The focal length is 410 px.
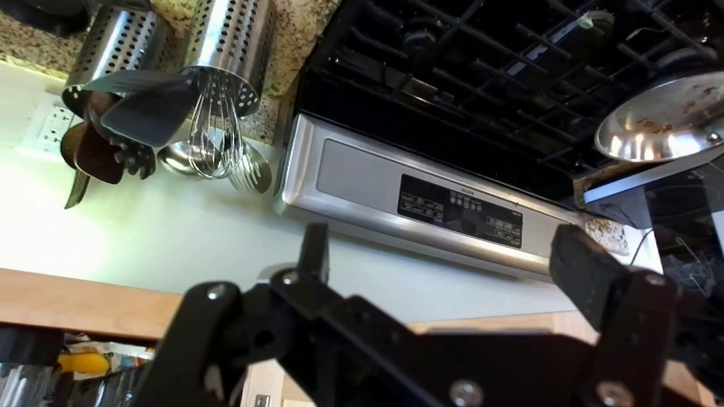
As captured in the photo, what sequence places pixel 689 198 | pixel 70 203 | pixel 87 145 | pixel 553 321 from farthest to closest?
pixel 689 198 → pixel 70 203 → pixel 87 145 → pixel 553 321

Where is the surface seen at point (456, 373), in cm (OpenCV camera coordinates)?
(1.6, 3.0, 7.3)

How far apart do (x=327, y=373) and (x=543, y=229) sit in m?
0.959

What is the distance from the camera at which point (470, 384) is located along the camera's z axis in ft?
0.231

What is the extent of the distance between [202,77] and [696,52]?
785mm

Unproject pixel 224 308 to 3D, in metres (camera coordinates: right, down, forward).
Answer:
(-0.034, 0.025, 0.100)

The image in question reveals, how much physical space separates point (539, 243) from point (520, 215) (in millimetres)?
82

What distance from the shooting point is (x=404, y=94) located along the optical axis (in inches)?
32.19

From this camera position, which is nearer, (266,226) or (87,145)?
(87,145)

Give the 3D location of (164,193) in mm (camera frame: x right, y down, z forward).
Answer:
(-349, -20, 724)

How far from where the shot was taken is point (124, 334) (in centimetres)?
37.0

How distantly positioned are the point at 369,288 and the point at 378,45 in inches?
18.65

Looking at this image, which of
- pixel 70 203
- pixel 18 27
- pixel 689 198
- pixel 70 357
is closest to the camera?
pixel 70 357

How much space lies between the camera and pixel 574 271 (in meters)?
0.144

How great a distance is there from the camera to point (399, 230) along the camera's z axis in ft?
2.530

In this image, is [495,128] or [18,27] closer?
[18,27]

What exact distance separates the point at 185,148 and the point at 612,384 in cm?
65.2

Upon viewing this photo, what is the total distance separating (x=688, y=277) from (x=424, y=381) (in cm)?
526.5

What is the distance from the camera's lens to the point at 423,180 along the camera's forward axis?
81.5 centimetres

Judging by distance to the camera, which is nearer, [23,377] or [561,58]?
[23,377]

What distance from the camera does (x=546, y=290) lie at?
1.120m

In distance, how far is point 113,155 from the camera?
59.1cm

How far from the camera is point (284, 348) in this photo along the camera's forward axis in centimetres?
11.7
